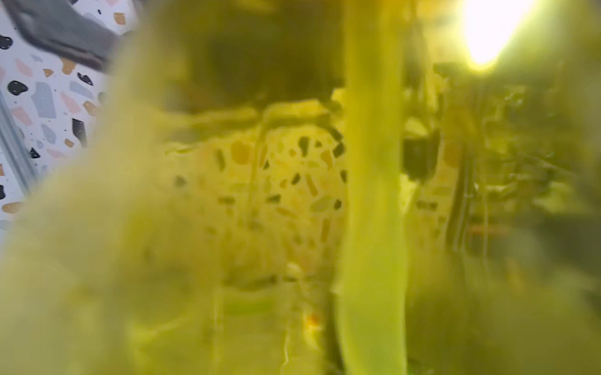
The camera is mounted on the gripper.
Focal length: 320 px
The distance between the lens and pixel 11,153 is thirty-three inches.
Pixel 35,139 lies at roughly thirty-three inches from the camera.
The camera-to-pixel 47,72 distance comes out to thirty-one inches.
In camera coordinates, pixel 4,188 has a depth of thirty-two inches.
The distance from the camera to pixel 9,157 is thirty-three inches.
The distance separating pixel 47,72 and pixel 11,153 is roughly eight inches.
